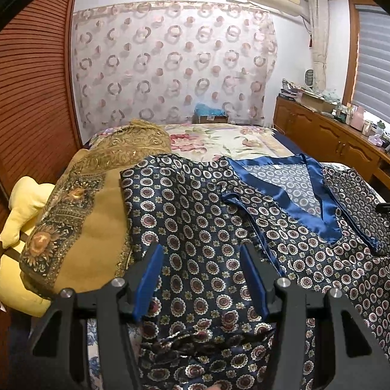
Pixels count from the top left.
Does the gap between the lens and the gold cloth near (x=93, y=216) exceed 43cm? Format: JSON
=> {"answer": false}
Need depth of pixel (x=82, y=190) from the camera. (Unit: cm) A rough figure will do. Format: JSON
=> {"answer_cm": 22}
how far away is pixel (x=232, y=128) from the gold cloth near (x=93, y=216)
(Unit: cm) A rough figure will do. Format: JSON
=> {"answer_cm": 135}
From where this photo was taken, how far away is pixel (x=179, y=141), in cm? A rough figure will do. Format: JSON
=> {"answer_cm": 113}
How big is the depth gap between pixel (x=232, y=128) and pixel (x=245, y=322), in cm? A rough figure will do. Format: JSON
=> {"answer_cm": 124}
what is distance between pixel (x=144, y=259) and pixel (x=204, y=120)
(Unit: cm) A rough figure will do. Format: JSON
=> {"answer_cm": 188}
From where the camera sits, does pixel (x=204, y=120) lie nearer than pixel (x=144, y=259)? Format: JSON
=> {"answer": false}
